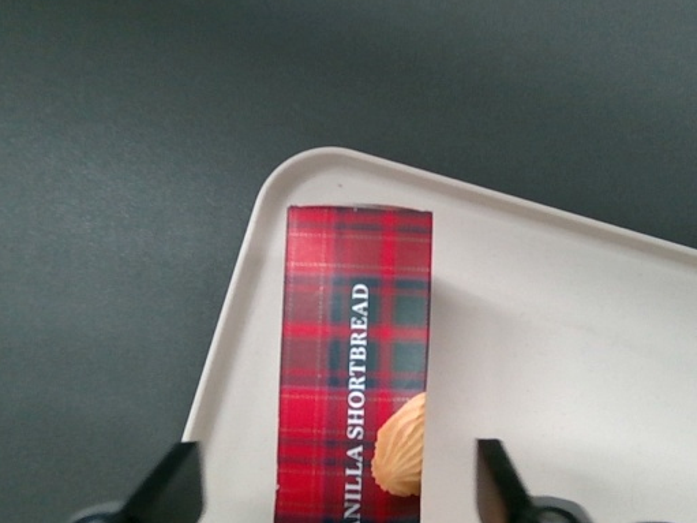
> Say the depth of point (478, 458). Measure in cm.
Close to 13.8 centimeters.
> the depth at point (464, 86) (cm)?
25.9 centimeters.
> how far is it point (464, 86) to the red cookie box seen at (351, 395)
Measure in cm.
roughly 18.1 centimeters
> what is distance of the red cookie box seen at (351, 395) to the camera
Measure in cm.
Looks like 13.5 centimeters.
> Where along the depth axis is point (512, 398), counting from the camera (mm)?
Point (512, 398) sits about 236 millimeters away.
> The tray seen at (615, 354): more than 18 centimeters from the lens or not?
yes
